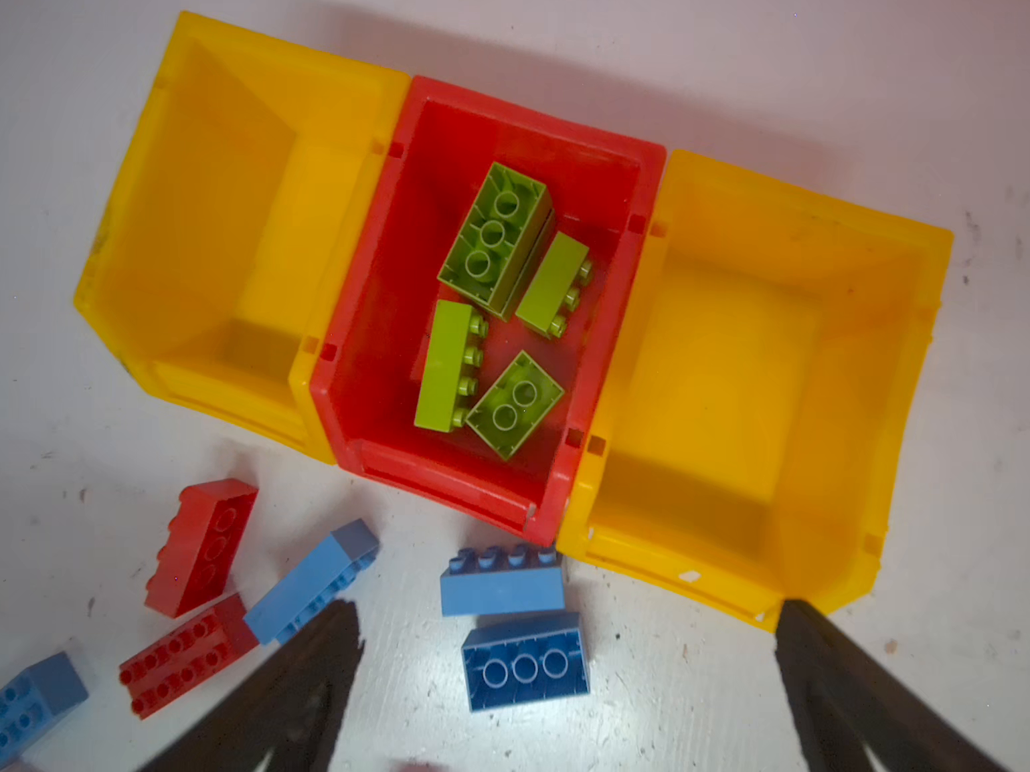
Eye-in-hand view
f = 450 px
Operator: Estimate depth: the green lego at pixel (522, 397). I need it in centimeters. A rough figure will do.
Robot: 25 centimeters.
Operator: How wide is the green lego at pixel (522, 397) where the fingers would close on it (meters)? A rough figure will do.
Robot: 0.03 meters.
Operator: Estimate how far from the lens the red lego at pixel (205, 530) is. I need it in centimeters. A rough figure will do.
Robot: 25 centimeters.
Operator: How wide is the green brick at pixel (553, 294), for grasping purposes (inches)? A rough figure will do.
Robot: 1 inch.
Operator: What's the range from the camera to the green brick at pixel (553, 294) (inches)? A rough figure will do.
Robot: 9 inches.
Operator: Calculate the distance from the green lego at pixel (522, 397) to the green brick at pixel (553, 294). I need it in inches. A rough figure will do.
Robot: 2 inches.
